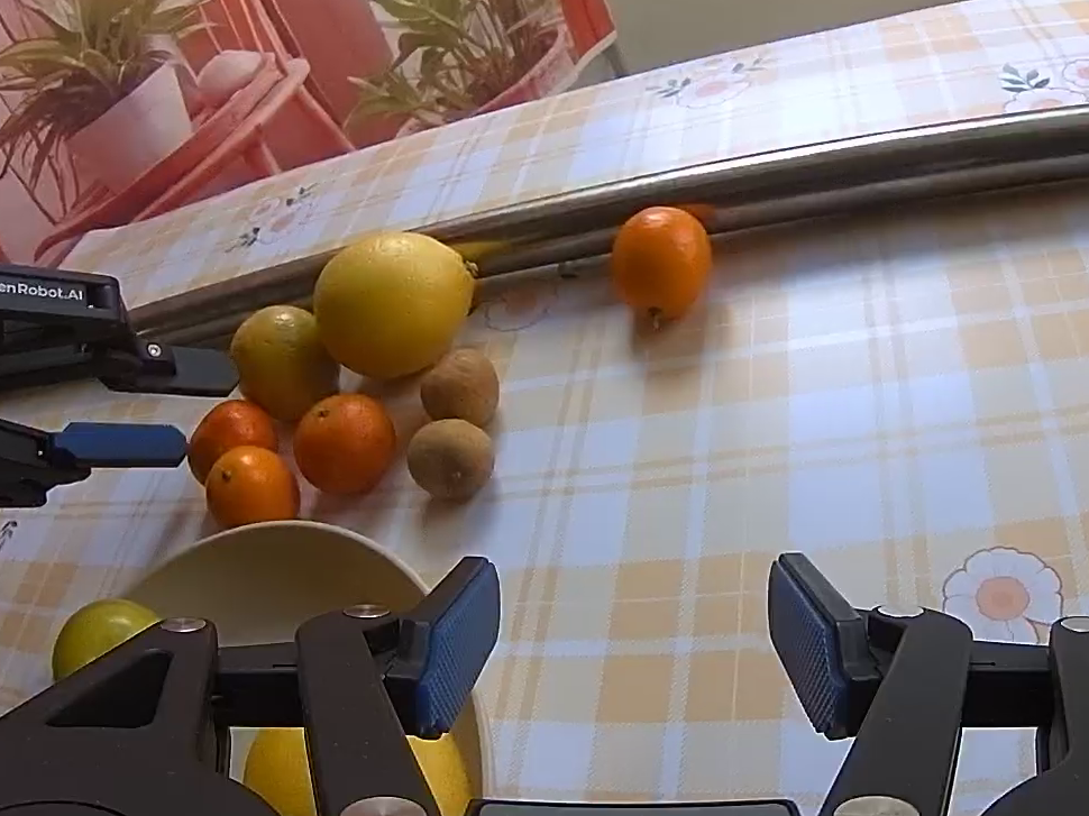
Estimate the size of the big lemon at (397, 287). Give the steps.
True size ≈ 5.8 cm
Endpoints: (356, 370), (423, 236)
Apparent size = sqrt((423 - 356)^2 + (370 - 236)^2) = 150 px
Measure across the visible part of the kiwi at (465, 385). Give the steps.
True size ≈ 2.7 cm
Endpoints: (422, 378), (498, 391)
Apparent size = sqrt((498 - 422)^2 + (391 - 378)^2) = 77 px
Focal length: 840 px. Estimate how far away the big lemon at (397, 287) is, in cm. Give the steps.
Depth = focal length * true size / apparent size = 840 * 5.8 / 150 = 32.5 cm
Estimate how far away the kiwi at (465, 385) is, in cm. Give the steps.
Depth = focal length * true size / apparent size = 840 * 2.7 / 77 = 29.5 cm
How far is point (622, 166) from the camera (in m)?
0.392
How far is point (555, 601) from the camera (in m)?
0.240
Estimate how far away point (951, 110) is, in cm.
34.0
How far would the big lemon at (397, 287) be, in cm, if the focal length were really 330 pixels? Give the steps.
Depth = focal length * true size / apparent size = 330 * 5.8 / 150 = 12.8 cm
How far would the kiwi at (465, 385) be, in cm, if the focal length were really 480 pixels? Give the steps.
Depth = focal length * true size / apparent size = 480 * 2.7 / 77 = 16.8 cm
